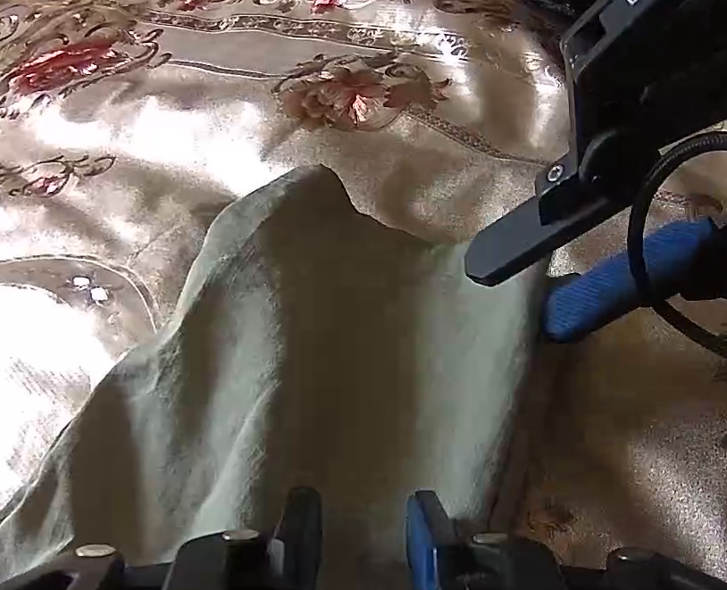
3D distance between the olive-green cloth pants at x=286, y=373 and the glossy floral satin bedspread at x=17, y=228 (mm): 233
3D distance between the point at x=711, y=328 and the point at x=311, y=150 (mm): 196
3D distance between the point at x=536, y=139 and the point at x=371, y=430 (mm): 177
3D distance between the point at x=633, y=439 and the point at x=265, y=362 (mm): 108
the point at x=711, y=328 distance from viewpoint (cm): 20.2
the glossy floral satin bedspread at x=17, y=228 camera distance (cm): 33.2
